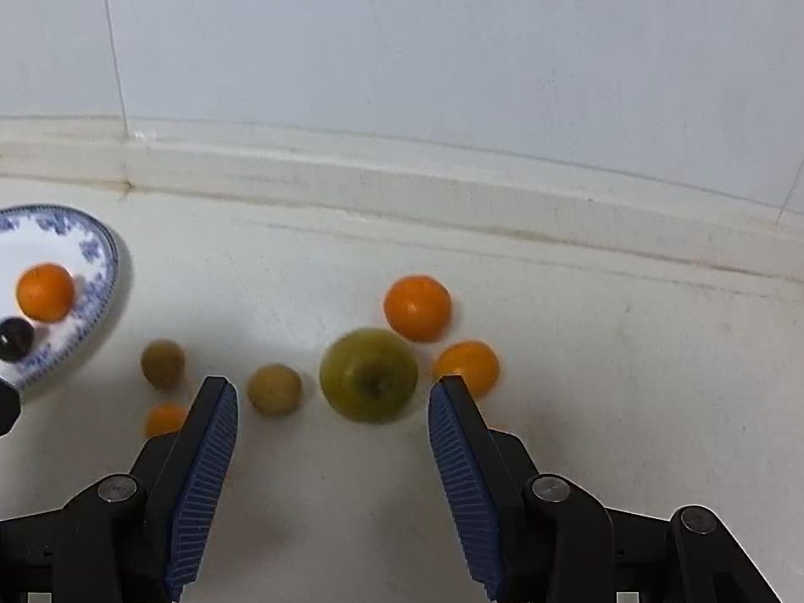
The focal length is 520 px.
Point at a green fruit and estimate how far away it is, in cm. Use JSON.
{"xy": [369, 371], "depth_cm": 24.2}
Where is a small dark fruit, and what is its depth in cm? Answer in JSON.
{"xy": [11, 340], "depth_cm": 26.9}
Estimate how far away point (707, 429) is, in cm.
24.5
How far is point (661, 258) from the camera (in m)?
0.37
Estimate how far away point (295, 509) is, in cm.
22.4
